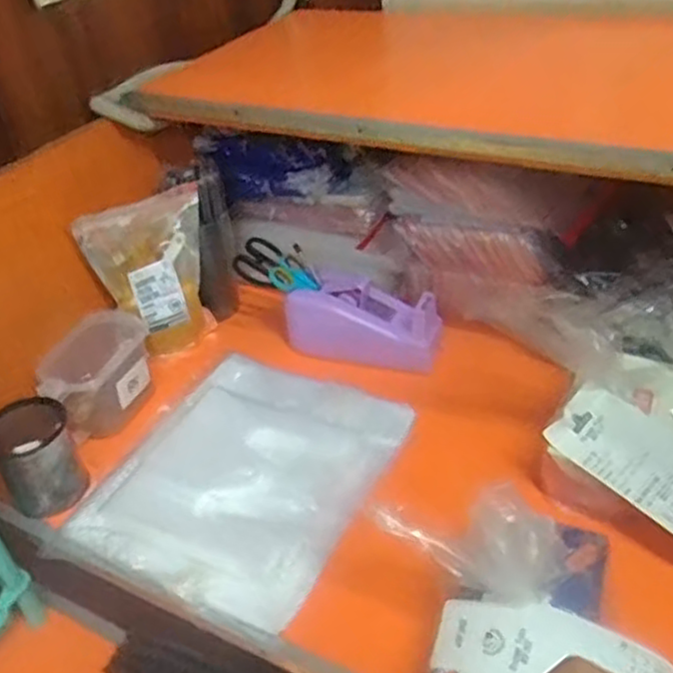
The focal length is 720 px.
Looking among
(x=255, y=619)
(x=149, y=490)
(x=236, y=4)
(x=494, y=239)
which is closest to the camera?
(x=255, y=619)

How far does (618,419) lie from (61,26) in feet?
2.466

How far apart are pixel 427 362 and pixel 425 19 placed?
0.595 m

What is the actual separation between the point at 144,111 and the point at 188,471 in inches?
17.19

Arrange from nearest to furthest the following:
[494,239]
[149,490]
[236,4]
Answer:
[149,490], [494,239], [236,4]

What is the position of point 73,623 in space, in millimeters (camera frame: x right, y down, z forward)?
(-286, 312, 784)

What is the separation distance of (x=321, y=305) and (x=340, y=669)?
440 mm

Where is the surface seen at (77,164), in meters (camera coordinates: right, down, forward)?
(-0.299, -0.199, 0.833)

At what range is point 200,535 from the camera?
70.9cm

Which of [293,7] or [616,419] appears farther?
[293,7]

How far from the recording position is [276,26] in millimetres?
1119

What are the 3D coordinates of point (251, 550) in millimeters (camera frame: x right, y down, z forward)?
(-81, 204, 686)

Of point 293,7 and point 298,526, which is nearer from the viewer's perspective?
point 298,526

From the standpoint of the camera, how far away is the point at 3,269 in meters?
0.805

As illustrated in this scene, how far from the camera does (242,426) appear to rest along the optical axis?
0.829 metres

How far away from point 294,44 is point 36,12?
45.0cm

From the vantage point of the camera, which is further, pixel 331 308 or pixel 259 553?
pixel 331 308

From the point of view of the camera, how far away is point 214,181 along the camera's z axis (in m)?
0.914

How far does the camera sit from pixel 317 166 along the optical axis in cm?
93.6

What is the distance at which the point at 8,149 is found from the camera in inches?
32.23

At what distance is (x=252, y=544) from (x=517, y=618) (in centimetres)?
26.0

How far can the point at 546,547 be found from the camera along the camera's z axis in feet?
1.926

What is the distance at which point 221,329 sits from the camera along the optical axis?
103.7 centimetres
